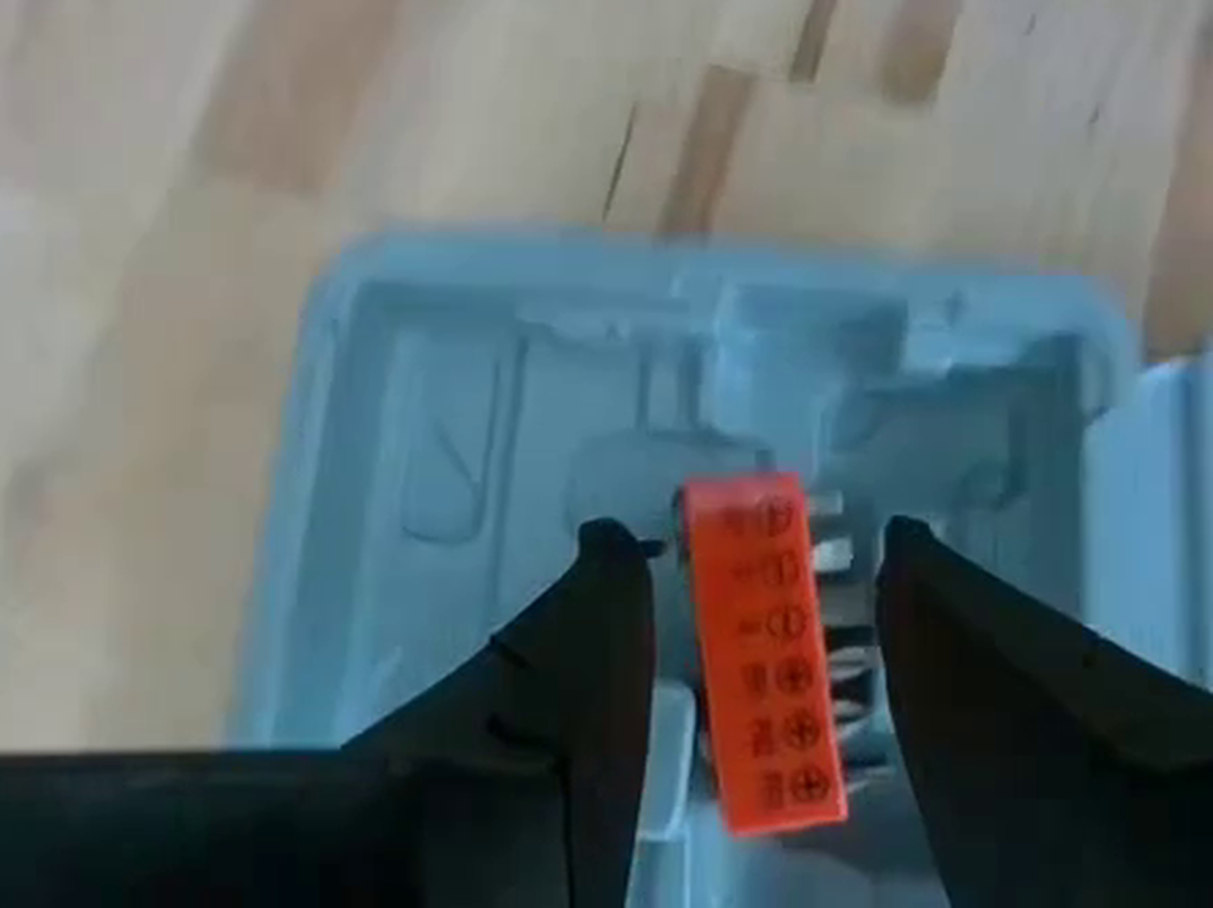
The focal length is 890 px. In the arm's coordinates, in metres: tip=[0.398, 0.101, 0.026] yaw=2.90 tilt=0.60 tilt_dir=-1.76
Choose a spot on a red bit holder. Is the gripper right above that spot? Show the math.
Red bit holder: pixel (756, 650)
Spot straight below the gripper: (768, 578)
Error right in the picture ~ -0.002 m
Error up in the picture ~ -0.010 m
Picture right, in the arm's axes = (cos(yaw), sin(yaw)) = (cos(2.90), sin(2.90)) = (-0.971, 0.239)
Picture up, in the arm's axes = (-sin(yaw), cos(yaw)) = (-0.239, -0.971)
Move = error right * picture right + error up * picture up = -0.002 * (-0.971, 0.239) + (-0.010) * (-0.239, -0.971) = (0.004, 0.009) m
Goal = tip + move = (0.398, 0.101) + (0.004, 0.009) = (0.402, 0.110) m
Length of the move = sqrt(0.004**2 + 0.009**2) = 0.010 m
Lined up (within 0.02 m)? 0.010 < 0.02, so yes
